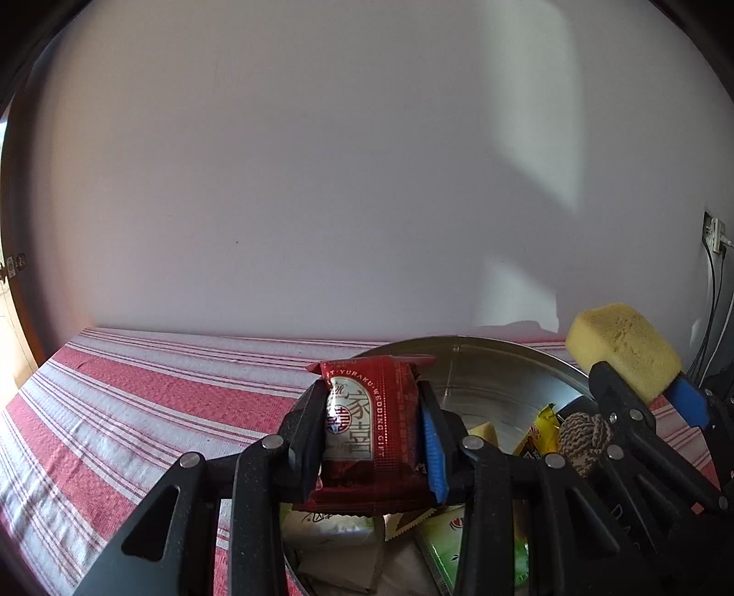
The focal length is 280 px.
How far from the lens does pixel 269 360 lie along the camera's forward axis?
349 millimetres

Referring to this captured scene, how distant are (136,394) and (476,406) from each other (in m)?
0.407

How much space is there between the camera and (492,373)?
0.873ft

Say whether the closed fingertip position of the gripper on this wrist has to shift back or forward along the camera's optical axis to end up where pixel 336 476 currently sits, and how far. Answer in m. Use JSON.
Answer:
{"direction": "back", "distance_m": 0.047}

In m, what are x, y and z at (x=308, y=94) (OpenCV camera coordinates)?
(-0.071, -0.258, 0.251)

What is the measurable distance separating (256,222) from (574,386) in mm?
396

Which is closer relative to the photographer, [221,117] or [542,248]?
[221,117]

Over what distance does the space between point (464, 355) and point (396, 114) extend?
278 mm

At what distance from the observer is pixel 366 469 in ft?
0.275

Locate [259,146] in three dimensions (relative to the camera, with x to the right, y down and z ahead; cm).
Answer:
(-13.3, -20.4, 28.2)

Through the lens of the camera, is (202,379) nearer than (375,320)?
Yes

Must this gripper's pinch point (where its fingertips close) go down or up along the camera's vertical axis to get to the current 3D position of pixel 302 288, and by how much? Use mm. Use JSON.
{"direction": "up", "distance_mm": 69}

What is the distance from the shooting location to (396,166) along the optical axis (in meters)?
0.293

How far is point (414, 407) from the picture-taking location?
98 mm

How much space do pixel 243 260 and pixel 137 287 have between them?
0.238 meters

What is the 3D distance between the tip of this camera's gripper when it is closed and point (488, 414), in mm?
192

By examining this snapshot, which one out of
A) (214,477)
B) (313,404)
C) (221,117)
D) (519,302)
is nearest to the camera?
(214,477)

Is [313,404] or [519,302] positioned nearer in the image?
[313,404]

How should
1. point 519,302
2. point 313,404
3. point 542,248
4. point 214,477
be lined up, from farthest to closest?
1. point 519,302
2. point 542,248
3. point 313,404
4. point 214,477

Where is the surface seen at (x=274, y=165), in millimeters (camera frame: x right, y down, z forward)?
(-114, -180, 294)

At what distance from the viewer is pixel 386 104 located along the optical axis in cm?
25.7

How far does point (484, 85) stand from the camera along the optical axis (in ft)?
0.765

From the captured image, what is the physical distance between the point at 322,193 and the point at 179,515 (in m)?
0.329

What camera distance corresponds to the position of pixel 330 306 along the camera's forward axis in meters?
0.379

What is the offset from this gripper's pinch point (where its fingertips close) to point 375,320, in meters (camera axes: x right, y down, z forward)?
(0.009, -0.026, 0.256)

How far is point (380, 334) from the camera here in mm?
396

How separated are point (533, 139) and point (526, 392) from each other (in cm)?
30.2
